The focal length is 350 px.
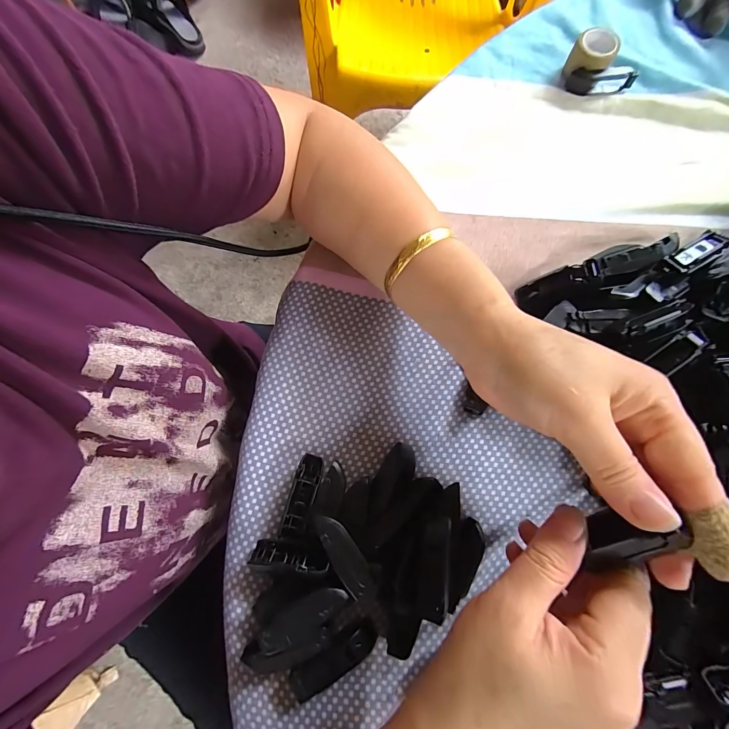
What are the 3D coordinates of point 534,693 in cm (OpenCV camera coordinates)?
(6.5, 12.6, 13.3)

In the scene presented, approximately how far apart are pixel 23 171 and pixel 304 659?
280mm

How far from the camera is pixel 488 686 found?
0.456 ft

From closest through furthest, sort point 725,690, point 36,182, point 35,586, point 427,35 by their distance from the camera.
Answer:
point 36,182 < point 35,586 < point 725,690 < point 427,35

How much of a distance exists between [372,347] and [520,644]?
184 millimetres

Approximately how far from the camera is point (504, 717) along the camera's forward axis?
0.444ft

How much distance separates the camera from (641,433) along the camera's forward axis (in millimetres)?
150

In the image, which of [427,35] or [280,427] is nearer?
[280,427]

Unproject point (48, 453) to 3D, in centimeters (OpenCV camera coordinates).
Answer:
(-14.7, 4.1, 16.2)

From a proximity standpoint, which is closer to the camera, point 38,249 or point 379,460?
point 38,249

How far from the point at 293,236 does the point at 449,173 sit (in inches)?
38.67

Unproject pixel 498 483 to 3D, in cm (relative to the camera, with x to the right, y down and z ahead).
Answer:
(9.4, 8.3, 24.3)

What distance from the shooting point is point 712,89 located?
0.297 meters

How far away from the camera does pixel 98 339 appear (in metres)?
0.175

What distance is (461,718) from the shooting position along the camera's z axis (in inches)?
5.57

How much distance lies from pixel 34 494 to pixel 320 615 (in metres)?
0.155

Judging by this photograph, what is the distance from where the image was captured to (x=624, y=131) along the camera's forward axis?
0.993 feet

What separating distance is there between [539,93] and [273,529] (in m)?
0.424

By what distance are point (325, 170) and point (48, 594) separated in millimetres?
271

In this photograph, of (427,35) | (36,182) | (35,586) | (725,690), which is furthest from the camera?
(427,35)

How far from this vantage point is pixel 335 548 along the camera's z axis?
8.08 inches

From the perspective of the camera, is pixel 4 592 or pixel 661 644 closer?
pixel 4 592

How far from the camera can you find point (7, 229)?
141 millimetres
